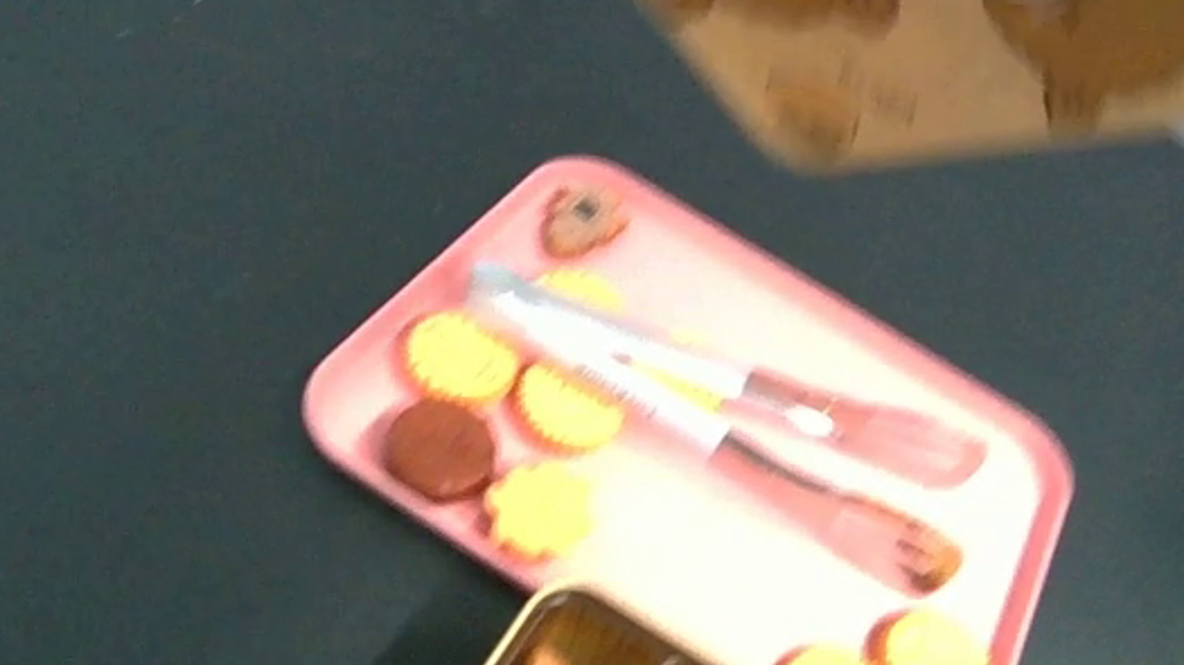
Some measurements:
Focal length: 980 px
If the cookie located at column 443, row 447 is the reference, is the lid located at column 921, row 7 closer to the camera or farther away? Closer
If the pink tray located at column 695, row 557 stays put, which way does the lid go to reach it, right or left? Left
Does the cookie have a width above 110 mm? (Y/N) N
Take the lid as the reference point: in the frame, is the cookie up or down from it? Down
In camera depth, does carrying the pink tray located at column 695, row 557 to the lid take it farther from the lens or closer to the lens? Closer
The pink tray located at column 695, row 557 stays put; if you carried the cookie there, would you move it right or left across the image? Right
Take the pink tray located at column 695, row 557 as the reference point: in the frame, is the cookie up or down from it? Up
